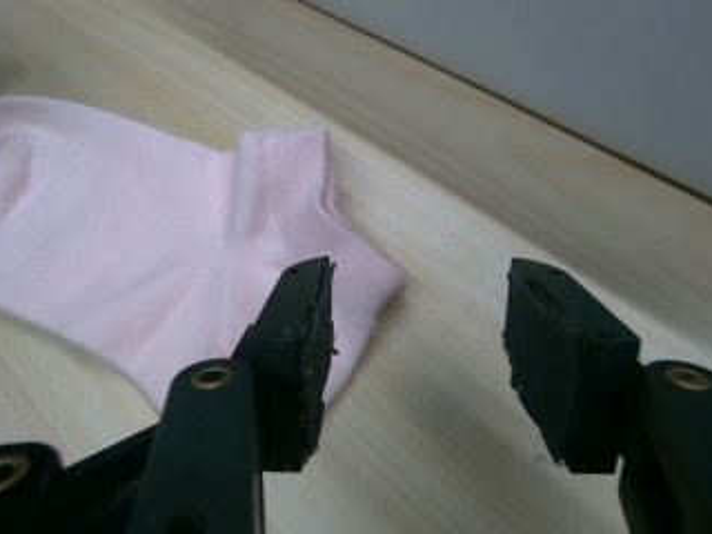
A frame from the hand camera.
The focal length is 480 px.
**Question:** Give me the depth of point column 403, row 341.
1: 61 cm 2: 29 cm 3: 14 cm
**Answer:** 3

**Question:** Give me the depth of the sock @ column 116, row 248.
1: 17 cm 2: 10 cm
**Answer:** 1

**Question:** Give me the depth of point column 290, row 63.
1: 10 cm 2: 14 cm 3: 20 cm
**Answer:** 3

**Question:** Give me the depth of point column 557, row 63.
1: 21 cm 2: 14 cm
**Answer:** 2

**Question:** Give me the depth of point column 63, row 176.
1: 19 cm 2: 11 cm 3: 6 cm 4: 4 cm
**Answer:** 1

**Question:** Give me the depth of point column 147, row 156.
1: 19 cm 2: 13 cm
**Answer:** 1

